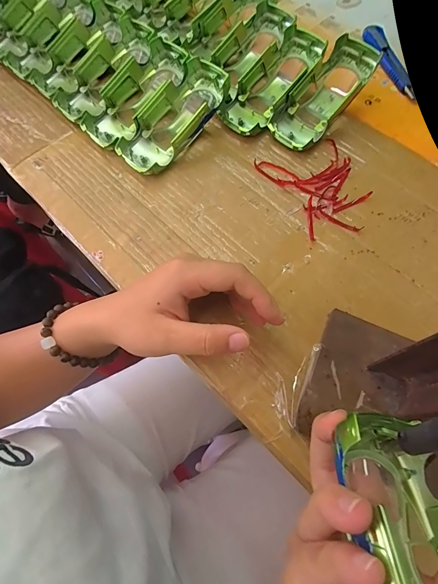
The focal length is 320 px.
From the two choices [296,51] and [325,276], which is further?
[296,51]

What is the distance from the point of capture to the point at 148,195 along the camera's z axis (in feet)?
1.048

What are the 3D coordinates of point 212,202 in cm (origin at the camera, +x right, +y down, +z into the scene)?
(-0.6, -8.7, 31.2)

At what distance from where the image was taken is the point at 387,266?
284mm

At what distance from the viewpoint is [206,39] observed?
397 mm

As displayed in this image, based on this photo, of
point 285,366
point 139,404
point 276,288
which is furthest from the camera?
point 139,404

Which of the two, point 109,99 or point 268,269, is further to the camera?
point 109,99

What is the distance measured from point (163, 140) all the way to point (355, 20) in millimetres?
329

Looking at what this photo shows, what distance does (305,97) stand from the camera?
0.354 metres

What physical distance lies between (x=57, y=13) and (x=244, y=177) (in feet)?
1.095

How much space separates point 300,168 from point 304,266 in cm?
11.2

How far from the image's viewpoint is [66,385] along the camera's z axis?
0.306m

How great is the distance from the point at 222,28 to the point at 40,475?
20.05 inches

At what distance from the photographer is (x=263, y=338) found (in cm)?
25.8

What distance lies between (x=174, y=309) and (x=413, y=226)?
0.242 meters

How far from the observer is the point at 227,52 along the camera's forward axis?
1.212ft

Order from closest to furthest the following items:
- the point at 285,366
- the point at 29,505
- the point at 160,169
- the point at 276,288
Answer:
the point at 29,505 → the point at 285,366 → the point at 276,288 → the point at 160,169

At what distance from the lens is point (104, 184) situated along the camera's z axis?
323 millimetres

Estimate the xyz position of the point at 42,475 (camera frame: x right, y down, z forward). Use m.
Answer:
(-0.115, 0.119, 0.207)

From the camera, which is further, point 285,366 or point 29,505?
point 285,366

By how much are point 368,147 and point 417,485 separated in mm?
311

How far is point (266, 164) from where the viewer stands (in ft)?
1.079

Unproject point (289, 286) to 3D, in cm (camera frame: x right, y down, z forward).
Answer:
(6.2, -0.5, 27.9)
